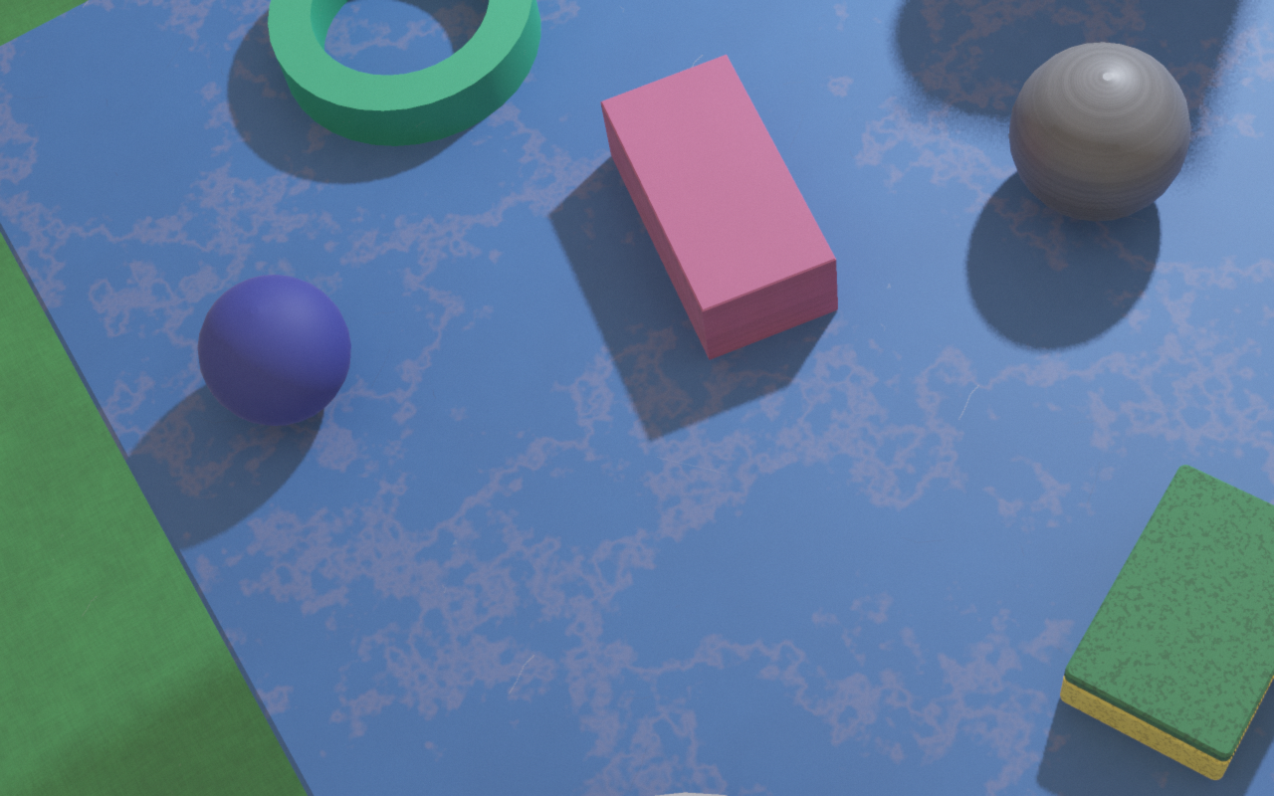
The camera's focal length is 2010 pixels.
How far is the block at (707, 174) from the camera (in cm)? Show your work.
Actual span ≈ 11.2 cm
Edges: (661, 79), (782, 330)
Apparent span = √((782 - 661)² + (330 - 79)²) = 279 px
Distance = focal length · actual span / apparent span = 2010 · 11.2 / 279 = 80.7 cm
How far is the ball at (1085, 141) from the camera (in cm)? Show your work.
Actual span ≈ 6.5 cm
Edges: (1027, 185), (1173, 76)
Apparent span = √((1173 - 1027)² + (185 - 76)²) = 182 px
Distance = focal length · actual span / apparent span = 2010 · 6.5 / 182 = 71.8 cm
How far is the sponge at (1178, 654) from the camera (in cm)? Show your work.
Actual span ≈ 9.3 cm
Edges: (1135, 739), (1260, 499)
Apparent span = √((1260 - 1135)² + (739 - 499)²) = 271 px
Distance = focal length · actual span / apparent span = 2010 · 9.3 / 271 = 69.0 cm
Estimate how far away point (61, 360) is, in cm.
168.5
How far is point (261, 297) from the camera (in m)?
0.735
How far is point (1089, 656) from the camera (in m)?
0.667
